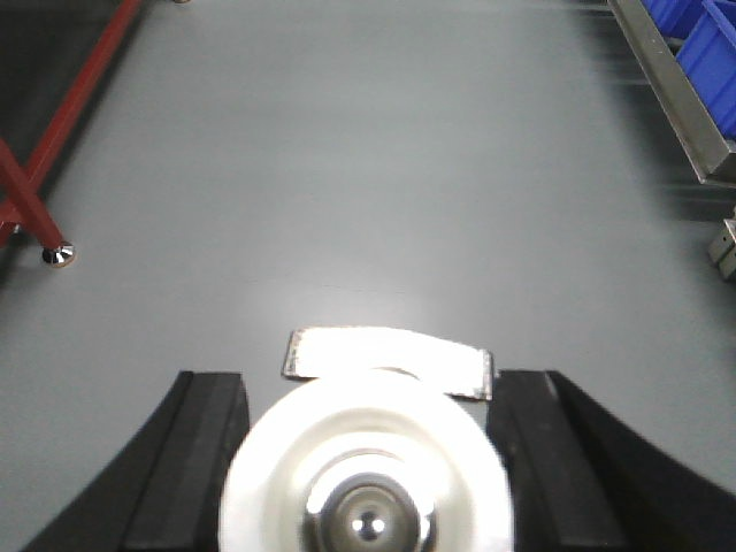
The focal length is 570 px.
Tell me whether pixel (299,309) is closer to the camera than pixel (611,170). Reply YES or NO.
YES
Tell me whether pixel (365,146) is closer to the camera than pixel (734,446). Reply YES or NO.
NO
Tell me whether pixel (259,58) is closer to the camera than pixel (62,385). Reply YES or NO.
NO
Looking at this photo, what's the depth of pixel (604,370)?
The depth is 1.30m.
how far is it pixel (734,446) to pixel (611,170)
About 0.84m, straight-line.
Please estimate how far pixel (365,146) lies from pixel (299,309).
roughly 0.61m
